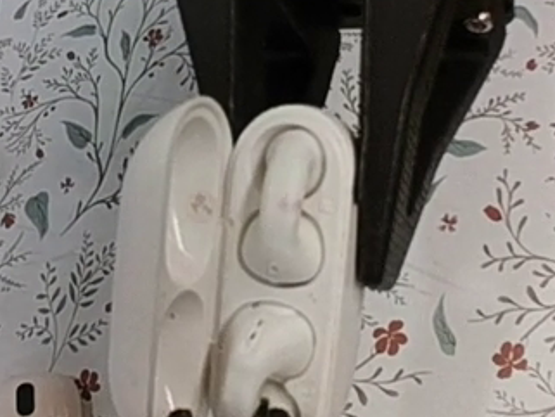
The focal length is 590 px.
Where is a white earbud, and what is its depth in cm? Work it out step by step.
Position in the image: (284, 248)
Endpoints: (281, 134), (281, 284)
Apparent size = 284 − 134 = 150 px
True size ≈ 2.6 cm
Distance from the camera = focal length × true size ÷ apparent size = 590 × 2.6 ÷ 150 = 10.2 cm
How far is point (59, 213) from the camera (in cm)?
37.1
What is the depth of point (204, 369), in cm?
10.0
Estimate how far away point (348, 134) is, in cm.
10.1
